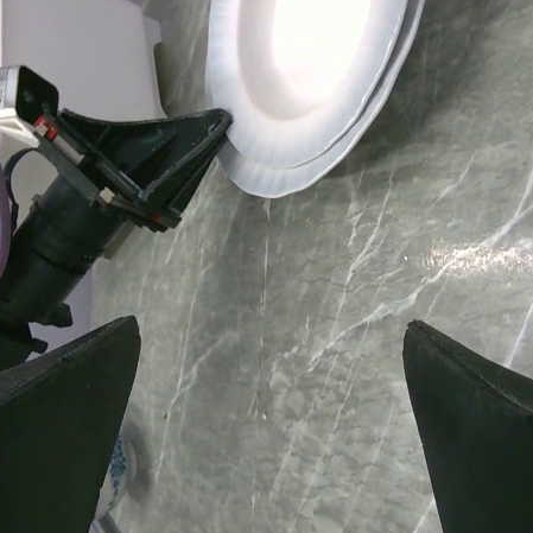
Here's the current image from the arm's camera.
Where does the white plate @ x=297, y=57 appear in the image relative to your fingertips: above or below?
Above.
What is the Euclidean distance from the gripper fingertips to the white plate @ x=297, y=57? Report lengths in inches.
Approx. 8.7 in.
